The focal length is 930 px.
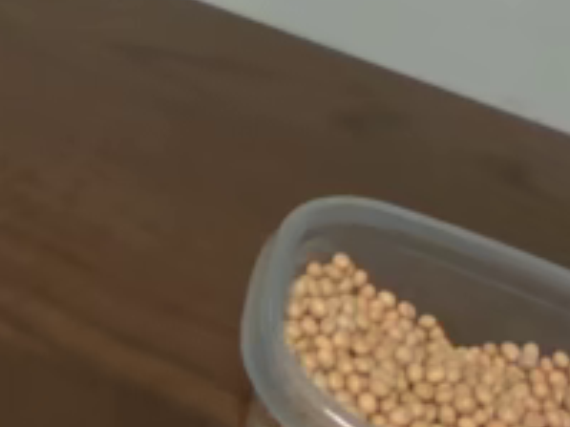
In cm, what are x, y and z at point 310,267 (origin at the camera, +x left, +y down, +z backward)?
(-0.7, 1.7, -31.0)

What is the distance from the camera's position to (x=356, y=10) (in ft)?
1.949

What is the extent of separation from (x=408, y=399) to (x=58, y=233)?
16.3 cm

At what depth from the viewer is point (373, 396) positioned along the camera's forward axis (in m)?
0.277

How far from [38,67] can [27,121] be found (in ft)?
0.176

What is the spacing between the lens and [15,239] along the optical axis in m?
0.363

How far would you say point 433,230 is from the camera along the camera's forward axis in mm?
339

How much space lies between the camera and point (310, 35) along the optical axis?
60.7cm

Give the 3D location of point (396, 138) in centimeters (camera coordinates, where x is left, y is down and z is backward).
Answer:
(-5.9, -4.2, -52.6)

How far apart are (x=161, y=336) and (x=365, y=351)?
91 mm

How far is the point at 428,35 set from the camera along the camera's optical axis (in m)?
0.597

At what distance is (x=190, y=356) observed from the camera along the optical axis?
13.67 inches

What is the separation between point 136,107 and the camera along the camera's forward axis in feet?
1.545

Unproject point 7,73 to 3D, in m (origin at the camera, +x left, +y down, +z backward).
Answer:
(0.142, -0.071, -0.457)

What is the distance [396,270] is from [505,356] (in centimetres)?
4.3

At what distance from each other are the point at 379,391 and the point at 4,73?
272mm

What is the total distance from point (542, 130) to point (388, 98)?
0.325ft

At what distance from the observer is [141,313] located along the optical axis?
35.6 cm
